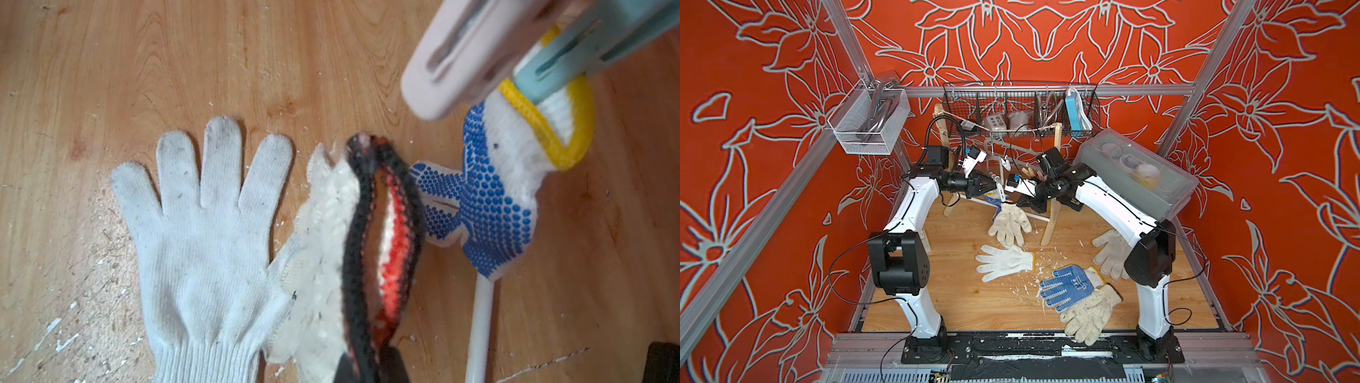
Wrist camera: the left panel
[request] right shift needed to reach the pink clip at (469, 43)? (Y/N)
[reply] Y
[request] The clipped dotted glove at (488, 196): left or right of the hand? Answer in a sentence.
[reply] With the gripper as reference, the clipped dotted glove at (488, 196) sits to the right.
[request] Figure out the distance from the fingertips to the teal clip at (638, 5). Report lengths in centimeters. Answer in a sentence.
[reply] The Euclidean distance from the gripper fingertips to the teal clip at (638, 5) is 11.8 centimeters.
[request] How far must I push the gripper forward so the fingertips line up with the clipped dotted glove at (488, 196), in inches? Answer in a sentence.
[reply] The approach-axis offset between the TCP and the clipped dotted glove at (488, 196) is 2.8 inches.
